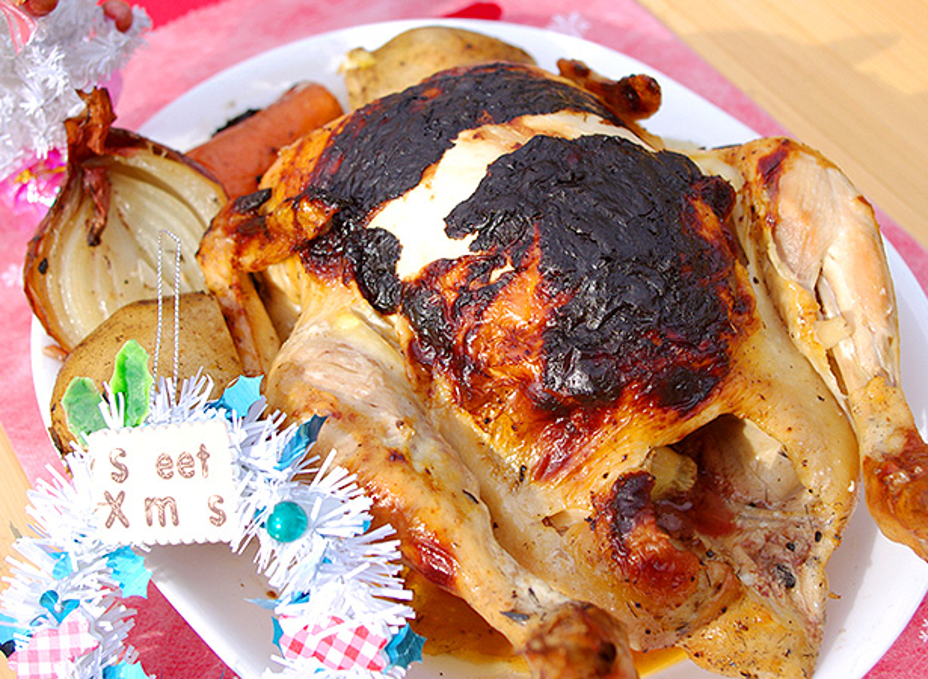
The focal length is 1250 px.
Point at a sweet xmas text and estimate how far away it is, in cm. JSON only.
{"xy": [165, 483], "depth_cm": 32.8}
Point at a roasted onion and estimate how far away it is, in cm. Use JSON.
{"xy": [115, 227], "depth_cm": 45.8}
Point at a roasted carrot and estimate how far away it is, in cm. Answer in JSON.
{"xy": [264, 136], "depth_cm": 52.6}
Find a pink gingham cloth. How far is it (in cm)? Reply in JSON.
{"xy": [337, 646], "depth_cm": 32.7}
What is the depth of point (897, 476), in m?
0.354
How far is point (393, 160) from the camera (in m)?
0.397
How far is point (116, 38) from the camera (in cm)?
47.5
